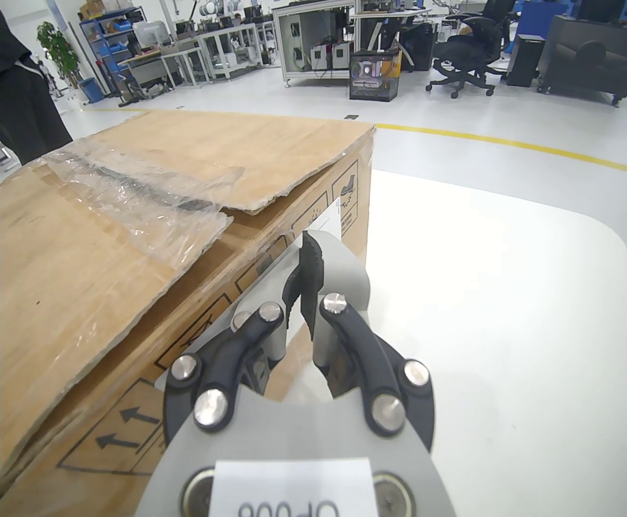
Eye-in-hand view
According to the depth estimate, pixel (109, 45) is 3.73 m from the camera.
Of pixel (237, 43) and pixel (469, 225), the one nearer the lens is pixel (469, 225).
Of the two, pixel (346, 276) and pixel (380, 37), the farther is pixel (380, 37).
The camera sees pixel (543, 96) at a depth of 2.07 m.
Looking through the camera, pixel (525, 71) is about 2.20 m away.
